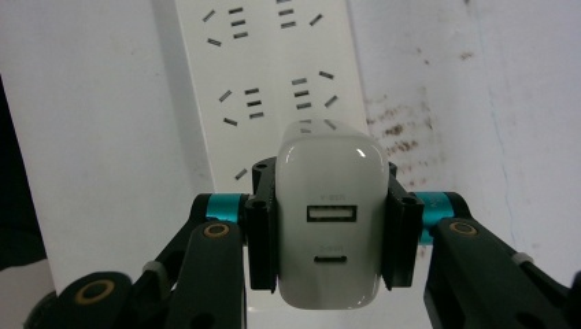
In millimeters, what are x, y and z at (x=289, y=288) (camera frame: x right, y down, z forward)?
(0, 37, 88)

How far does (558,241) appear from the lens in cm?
18.0

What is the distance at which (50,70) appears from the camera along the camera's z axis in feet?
0.612

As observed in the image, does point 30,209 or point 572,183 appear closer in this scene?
point 572,183

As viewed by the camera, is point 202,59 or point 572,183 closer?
point 202,59

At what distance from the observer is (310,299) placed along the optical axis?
3.50 inches

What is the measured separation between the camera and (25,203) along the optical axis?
200 mm

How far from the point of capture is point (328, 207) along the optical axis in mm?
82

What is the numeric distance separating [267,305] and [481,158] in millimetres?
152

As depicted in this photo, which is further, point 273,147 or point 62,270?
point 62,270

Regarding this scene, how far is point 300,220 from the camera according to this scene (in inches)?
3.28

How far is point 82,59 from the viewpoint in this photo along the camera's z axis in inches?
7.28

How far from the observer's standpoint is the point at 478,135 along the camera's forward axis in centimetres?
17.8

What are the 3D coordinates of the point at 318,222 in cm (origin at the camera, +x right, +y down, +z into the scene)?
(0.8, 1.6, 8.3)

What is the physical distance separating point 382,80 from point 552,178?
0.118 meters

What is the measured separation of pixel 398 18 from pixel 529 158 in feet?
0.377

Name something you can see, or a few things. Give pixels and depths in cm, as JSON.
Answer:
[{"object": "white rounded USB charger block", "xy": [330, 226], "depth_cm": 8.4}]

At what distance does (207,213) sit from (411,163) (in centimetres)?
13.8
